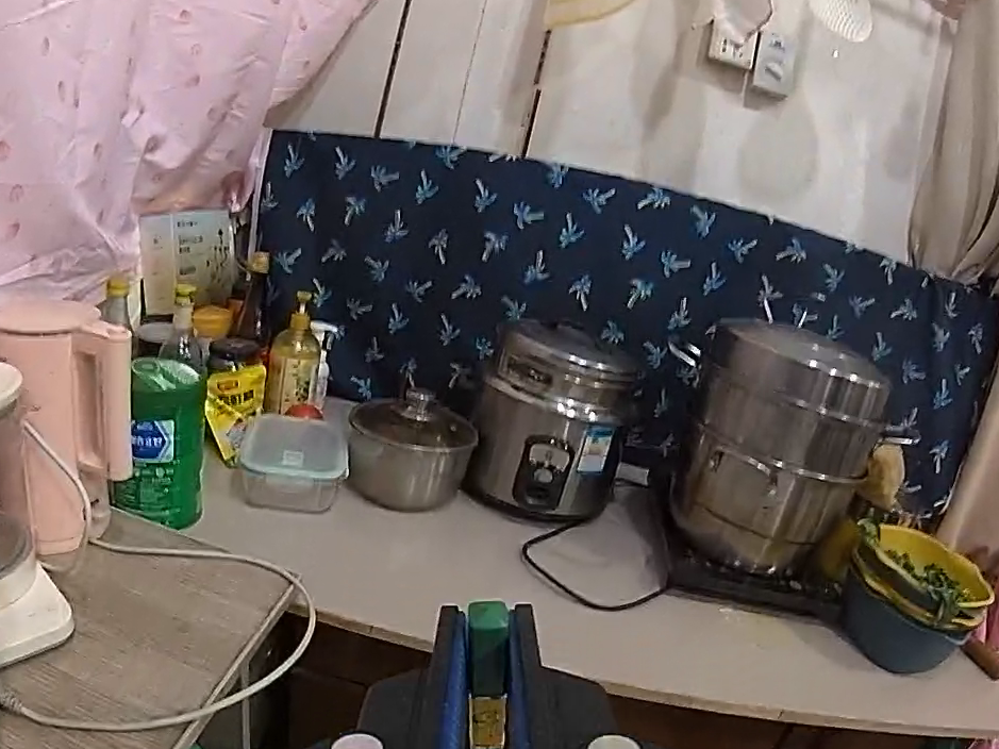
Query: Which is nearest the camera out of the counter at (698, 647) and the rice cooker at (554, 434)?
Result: counter
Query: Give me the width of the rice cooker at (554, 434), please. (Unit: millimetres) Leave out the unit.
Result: 221
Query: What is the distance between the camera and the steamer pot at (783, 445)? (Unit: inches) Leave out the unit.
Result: 31.0
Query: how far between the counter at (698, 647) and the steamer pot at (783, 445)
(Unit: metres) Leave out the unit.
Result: 0.280
